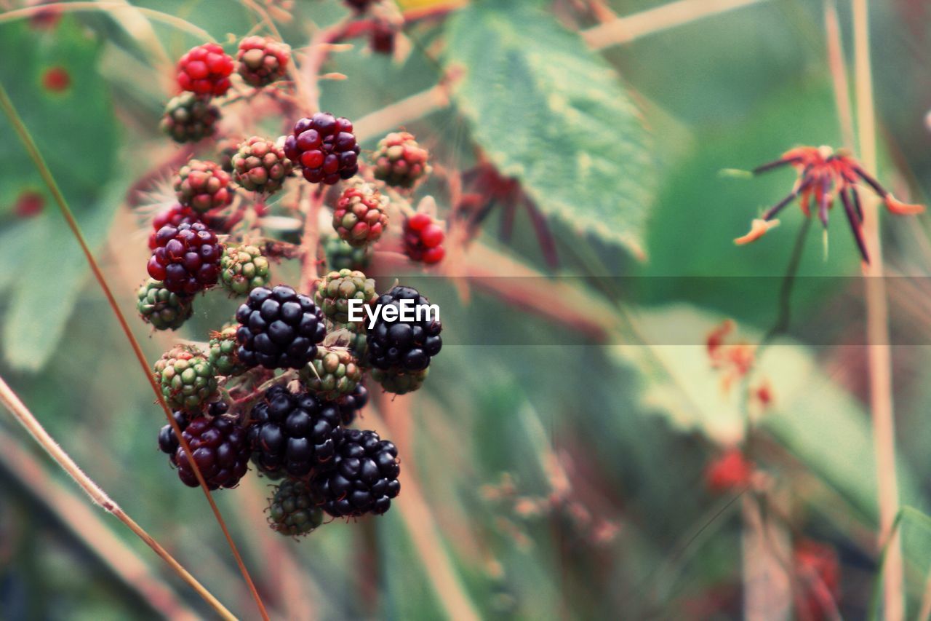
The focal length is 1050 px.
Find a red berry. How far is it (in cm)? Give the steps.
Pixel: (323, 148)
Edges: (294, 124), (355, 173)
Size in the image = √((355 - 294)² + (173 - 124)²) = 78 px
Physical size ≈ 1.4 cm
Distance = focal length × physical size / size in the image = 1050 × 1.4 / 78 = 18.8 cm
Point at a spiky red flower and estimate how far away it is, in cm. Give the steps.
Pixel: (824, 189)
Edges: (753, 171), (923, 206)
Size in the image = √((923 - 753)² + (206 - 171)²) = 174 px
Physical size ≈ 3.9 cm
Distance = focal length × physical size / size in the image = 1050 × 3.9 / 174 = 23.5 cm
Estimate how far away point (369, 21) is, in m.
0.269
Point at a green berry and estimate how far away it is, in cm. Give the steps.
Pixel: (185, 378)
Edges: (170, 349), (201, 408)
Size in the image = √((201 - 170)² + (408 - 349)²) = 67 px
Physical size ≈ 1.2 cm
Distance = focal length × physical size / size in the image = 1050 × 1.2 / 67 = 18.8 cm
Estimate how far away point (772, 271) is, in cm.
29.7
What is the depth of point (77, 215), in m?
0.284
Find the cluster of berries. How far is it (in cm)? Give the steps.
Pixel: (283, 327)
Edges: (257, 36), (305, 532)
Size in the image = √((305 - 257)² + (532 - 36)²) = 498 px
Physical size ≈ 9.1 cm
Distance = focal length × physical size / size in the image = 1050 × 9.1 / 498 = 19.2 cm
